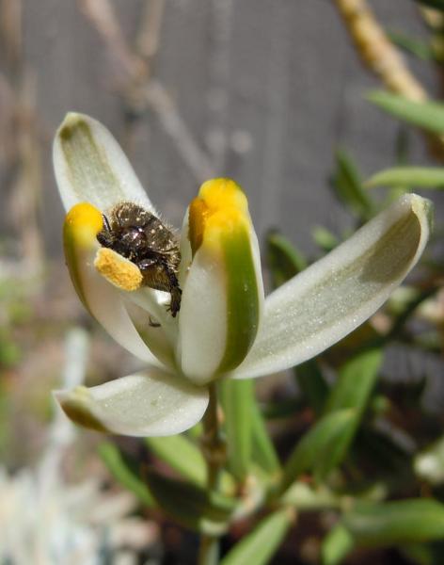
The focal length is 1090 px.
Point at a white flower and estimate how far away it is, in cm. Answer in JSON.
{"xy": [209, 291], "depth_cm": 8.4}
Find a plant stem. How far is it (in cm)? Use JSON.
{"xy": [213, 472], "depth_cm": 10.3}
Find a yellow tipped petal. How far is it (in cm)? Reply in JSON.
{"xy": [219, 282], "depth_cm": 8.3}
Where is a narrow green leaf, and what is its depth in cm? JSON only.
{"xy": [238, 424], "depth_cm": 10.6}
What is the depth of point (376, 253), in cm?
8.7
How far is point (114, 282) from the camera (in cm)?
8.6
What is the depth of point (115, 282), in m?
0.09
